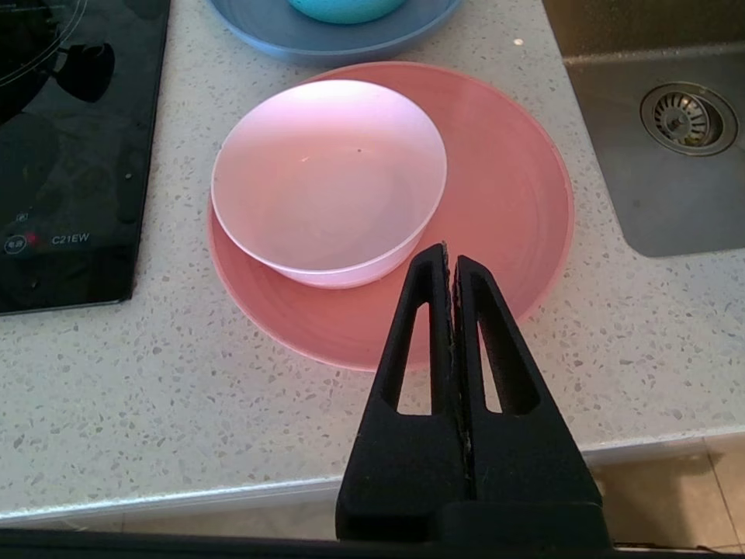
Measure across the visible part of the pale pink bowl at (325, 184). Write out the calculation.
Physical size ≈ 12.1 cm
Opposite edges: (278, 271), (379, 85)
Apparent size = √((379 - 278)² + (271 - 85)²) = 212 px
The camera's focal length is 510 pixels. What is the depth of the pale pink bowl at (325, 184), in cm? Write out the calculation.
Depth = focal length × physical size / apparent size = 510 × 12.1 / 212 = 29.1 cm
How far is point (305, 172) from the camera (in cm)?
31.3
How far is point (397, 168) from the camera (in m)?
0.303
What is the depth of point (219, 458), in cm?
26.4
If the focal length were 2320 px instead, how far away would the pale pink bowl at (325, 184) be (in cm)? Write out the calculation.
Depth = focal length × physical size / apparent size = 2320 × 12.1 / 212 = 132.4 cm
